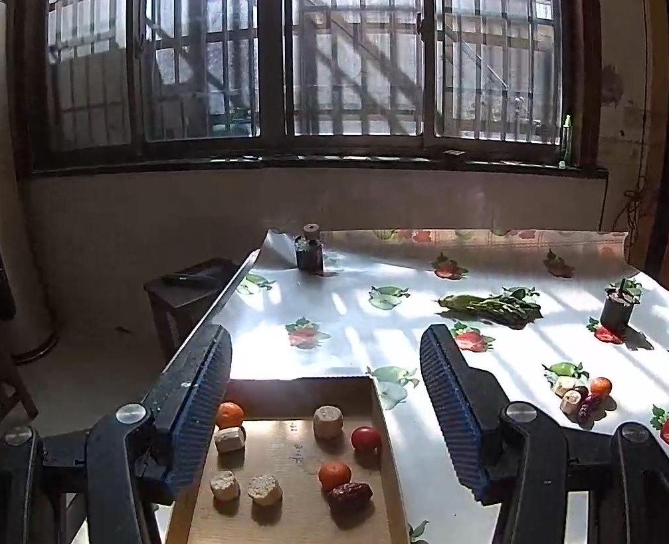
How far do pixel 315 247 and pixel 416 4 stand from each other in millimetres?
1109

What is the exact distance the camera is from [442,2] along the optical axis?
4.131ft

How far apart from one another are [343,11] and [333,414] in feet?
4.770

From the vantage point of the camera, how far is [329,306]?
72.6cm

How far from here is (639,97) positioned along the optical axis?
120.2cm

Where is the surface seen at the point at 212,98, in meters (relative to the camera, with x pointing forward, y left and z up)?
(1.520, 0.503, 0.707)

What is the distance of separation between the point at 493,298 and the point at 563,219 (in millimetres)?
995

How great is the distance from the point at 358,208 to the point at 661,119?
132.3cm

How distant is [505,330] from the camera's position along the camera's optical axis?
63.4 cm

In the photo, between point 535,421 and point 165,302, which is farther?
point 165,302

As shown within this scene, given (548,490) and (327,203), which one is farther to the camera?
(327,203)

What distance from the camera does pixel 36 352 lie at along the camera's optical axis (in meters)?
1.582

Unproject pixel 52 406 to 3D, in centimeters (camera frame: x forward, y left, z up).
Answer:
(132.5, 114.6, -59.3)

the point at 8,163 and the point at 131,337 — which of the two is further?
the point at 131,337

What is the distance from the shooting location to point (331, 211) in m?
1.499

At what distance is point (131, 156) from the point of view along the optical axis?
1.579 meters

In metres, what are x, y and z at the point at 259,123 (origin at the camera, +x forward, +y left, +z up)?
(1.545, 0.303, 0.592)

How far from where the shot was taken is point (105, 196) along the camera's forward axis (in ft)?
5.047

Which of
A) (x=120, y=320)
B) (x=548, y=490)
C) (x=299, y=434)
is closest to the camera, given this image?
(x=548, y=490)

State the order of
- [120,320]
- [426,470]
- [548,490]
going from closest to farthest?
[548,490]
[426,470]
[120,320]

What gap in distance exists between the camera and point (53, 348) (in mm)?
1674

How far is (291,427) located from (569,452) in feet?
1.403

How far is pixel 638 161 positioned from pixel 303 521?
1753mm
